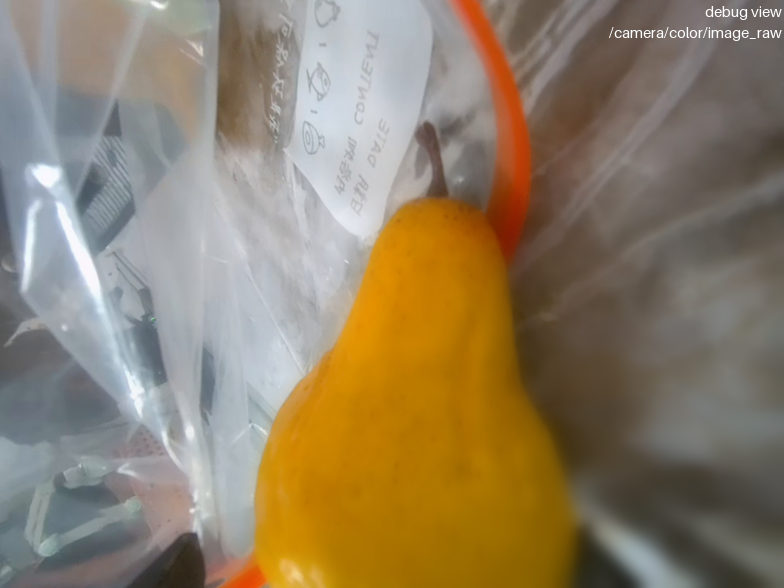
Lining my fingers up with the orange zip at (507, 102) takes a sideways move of 2.4 cm to the right.
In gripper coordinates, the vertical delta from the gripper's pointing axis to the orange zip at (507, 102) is 8.5 cm up.
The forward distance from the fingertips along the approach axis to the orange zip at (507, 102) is 3.5 cm.
